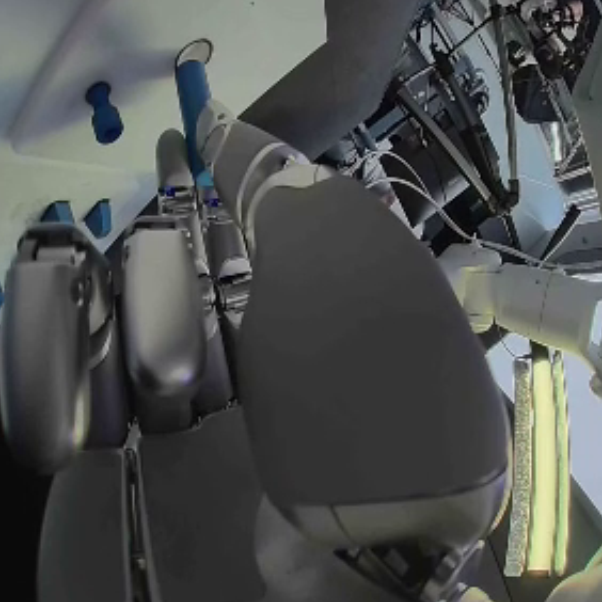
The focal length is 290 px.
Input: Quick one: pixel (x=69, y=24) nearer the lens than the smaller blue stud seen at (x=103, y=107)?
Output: yep
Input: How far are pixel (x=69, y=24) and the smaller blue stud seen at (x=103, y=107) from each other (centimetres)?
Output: roughly 3.3 centimetres
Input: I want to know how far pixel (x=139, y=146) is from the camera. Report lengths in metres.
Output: roughly 0.151 metres
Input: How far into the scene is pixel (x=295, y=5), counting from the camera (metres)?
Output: roughly 0.134 metres
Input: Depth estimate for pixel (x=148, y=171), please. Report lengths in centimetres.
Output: roughly 18.7 centimetres
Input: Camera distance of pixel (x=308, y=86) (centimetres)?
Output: roughly 25.9 centimetres
